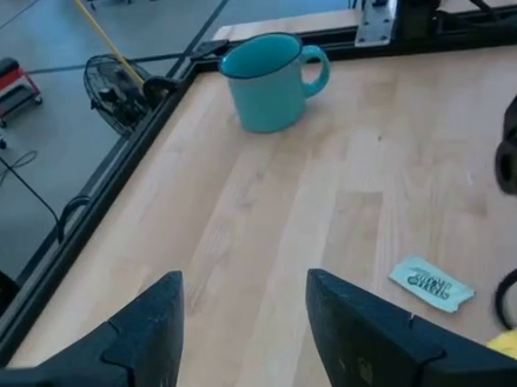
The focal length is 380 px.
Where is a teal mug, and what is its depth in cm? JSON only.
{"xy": [254, 87], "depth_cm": 49.2}
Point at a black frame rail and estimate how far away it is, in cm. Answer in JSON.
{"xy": [495, 28], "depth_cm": 51.4}
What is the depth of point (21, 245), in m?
2.11
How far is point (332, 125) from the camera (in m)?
0.52
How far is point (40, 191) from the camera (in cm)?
241.4
